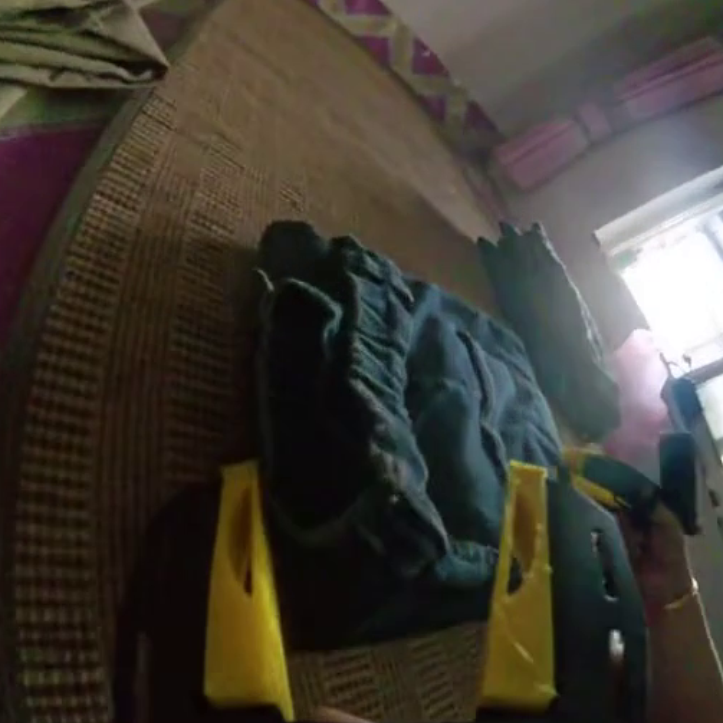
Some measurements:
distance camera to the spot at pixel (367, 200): 490 millimeters.
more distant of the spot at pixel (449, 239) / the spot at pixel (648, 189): The spot at pixel (648, 189).
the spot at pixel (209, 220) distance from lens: 268 millimeters.
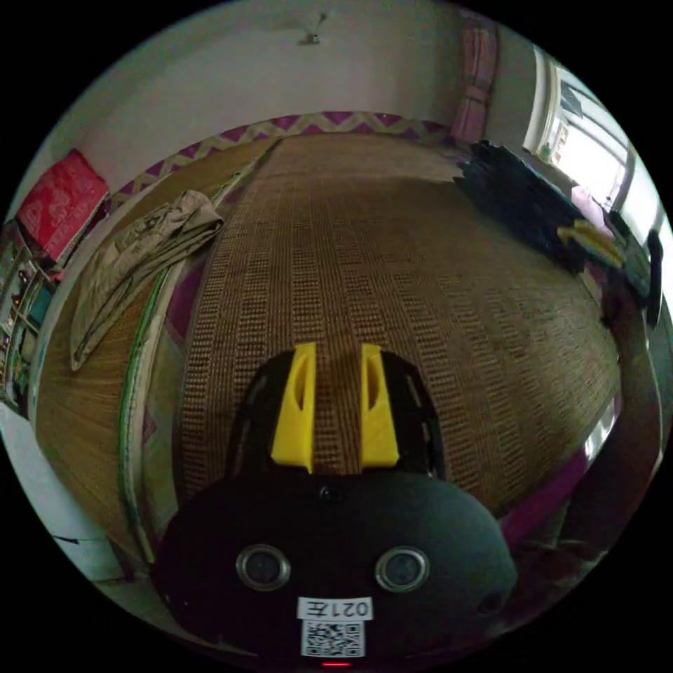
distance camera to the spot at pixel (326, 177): 426 millimeters.
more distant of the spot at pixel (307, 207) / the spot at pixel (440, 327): The spot at pixel (307, 207).
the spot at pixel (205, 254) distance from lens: 306 millimeters.
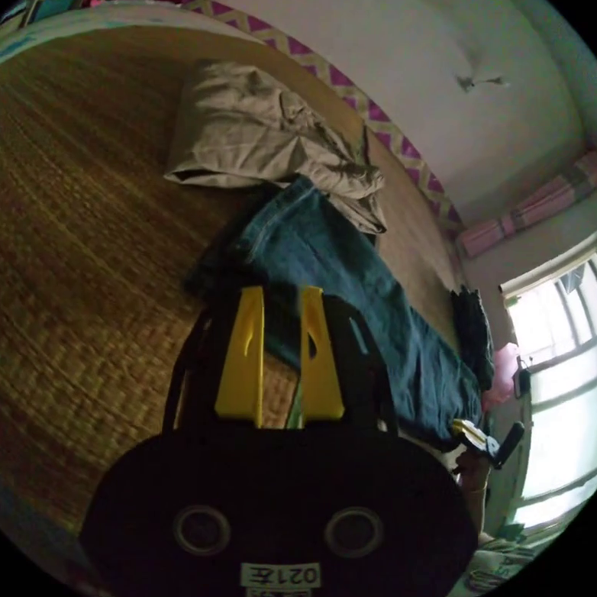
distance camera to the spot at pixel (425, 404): 411 millimeters.
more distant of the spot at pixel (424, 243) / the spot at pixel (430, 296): The spot at pixel (424, 243).
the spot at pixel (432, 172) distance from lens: 1441 millimeters.
